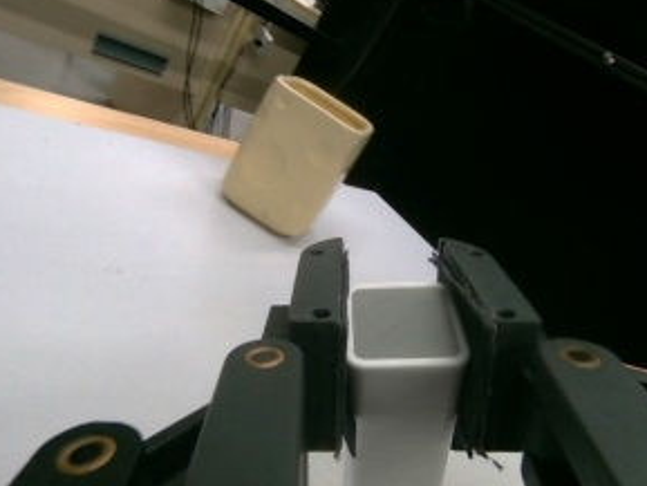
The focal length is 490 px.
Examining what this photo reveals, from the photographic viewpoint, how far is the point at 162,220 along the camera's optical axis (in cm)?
33.9

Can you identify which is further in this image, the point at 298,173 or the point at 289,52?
the point at 289,52

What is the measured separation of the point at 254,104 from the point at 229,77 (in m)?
0.150

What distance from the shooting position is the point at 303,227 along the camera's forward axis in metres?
0.411

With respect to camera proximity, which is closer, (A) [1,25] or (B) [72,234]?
(B) [72,234]

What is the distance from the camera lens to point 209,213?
1.254ft

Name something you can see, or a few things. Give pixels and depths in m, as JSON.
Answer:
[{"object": "white tube", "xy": [406, 370], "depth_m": 0.083}, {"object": "table", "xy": [34, 265], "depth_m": 0.244}]

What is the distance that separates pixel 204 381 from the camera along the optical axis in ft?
0.786

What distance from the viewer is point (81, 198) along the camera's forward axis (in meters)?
0.311

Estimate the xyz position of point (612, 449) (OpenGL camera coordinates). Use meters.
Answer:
(0.032, -0.023, -0.052)

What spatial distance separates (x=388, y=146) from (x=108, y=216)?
1265mm

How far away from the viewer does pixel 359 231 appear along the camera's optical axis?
0.524 meters

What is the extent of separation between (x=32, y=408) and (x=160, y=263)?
125 mm

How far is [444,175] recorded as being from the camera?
1347 millimetres

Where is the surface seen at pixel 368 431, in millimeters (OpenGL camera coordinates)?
(8, -34, -86)

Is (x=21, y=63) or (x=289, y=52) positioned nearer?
(x=289, y=52)

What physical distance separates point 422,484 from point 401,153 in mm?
1419

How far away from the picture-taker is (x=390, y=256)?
0.515 meters
